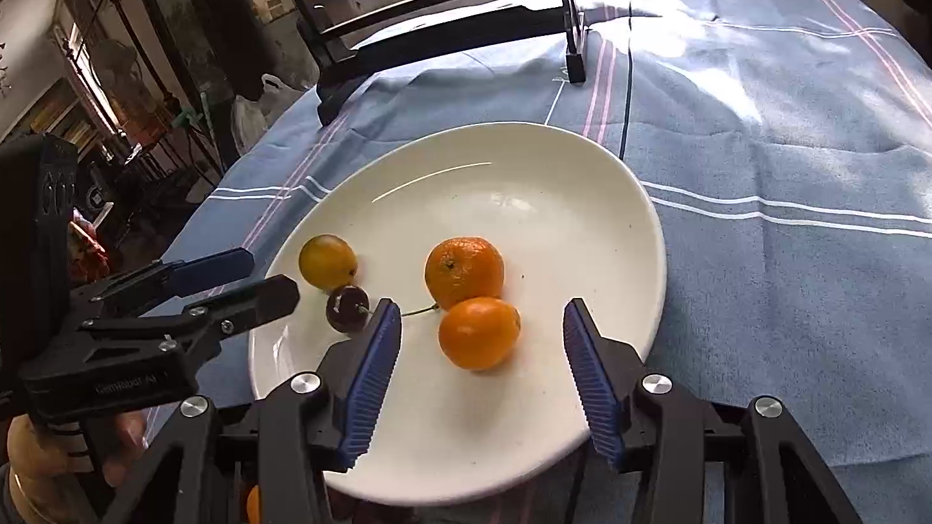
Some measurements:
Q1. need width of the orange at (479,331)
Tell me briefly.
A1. 3.7 cm

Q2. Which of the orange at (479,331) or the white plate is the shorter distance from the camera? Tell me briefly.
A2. The orange, by the look of it.

